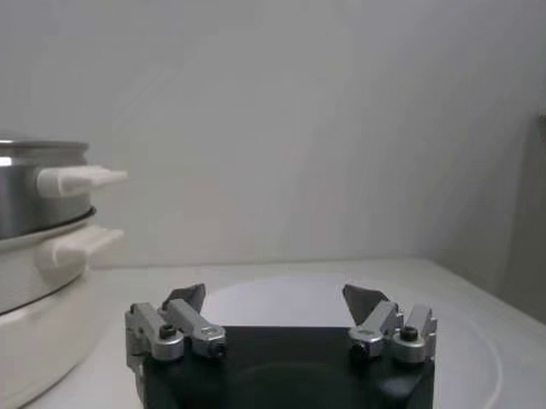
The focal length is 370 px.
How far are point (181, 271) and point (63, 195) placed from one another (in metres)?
0.372

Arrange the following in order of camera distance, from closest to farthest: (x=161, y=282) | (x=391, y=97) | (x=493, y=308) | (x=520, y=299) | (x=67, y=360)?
(x=67, y=360), (x=493, y=308), (x=161, y=282), (x=391, y=97), (x=520, y=299)

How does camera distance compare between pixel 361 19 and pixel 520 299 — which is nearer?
pixel 361 19

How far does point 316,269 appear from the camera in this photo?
0.649 metres

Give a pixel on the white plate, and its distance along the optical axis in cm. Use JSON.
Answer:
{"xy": [266, 298], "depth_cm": 48.7}

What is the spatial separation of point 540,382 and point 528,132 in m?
0.521

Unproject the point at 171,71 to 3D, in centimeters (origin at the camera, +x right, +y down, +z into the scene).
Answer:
(-17.1, -22.4, 61.6)

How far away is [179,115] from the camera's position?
2.060ft

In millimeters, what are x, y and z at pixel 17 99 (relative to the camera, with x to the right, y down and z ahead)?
(-430, -176, 599)

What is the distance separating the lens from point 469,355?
0.335 m

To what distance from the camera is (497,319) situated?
45.1 cm

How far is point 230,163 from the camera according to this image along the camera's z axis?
64.8 centimetres

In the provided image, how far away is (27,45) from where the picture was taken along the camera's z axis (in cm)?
58.8

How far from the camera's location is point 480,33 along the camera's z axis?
658mm

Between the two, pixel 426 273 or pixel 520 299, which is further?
pixel 520 299

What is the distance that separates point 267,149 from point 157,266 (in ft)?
0.952

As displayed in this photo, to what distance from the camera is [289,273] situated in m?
0.625

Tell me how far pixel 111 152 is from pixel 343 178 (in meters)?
0.410
